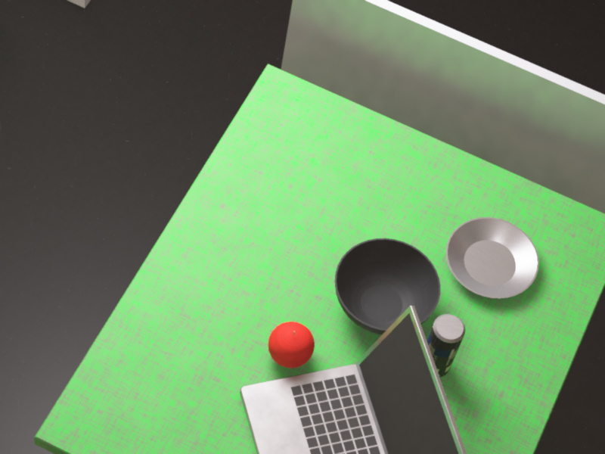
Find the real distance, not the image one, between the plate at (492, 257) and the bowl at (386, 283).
Approximately 0.20 m
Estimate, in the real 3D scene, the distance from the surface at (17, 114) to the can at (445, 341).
Approximately 1.75 m
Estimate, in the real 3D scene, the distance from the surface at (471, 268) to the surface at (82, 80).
Approximately 1.58 m
